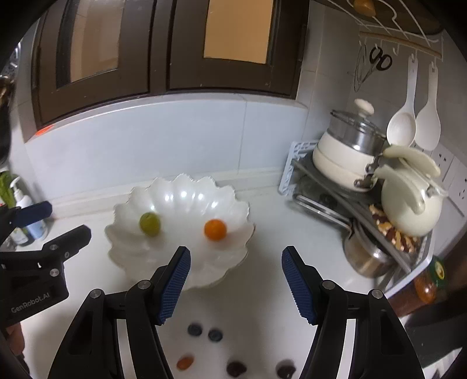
1. Compared with 0.023 metres, is the orange at pixel (214, 228) wider?
[1] No
[2] Yes
2
2. If the camera stays put, does the green fruit at pixel (149, 223) need to go right or left to end up horizontally centred?
[1] left
[2] right
2
3. If the green fruit at pixel (149, 223) had to go to where the orange at pixel (214, 228) is, what would the move be in the camera's left/right, up/down and forward/back directions?
[1] right: 0.13 metres / down: 0.01 metres / forward: 0.02 metres
[2] left: 0.13 metres / down: 0.01 metres / forward: 0.02 metres
1
4. How should the green fruit at pixel (149, 223) be displaced, using the camera's left/right, up/down and forward/back directions, so that it sits where the white bowl at pixel (184, 203) is?
[1] left: 0.05 metres / up: 0.04 metres / forward: 0.09 metres
[2] right: 0.05 metres / up: 0.04 metres / forward: 0.09 metres
[3] right: 0.05 metres / down: 0.04 metres / forward: 0.09 metres
[4] left: 0.05 metres / down: 0.04 metres / forward: 0.09 metres
2
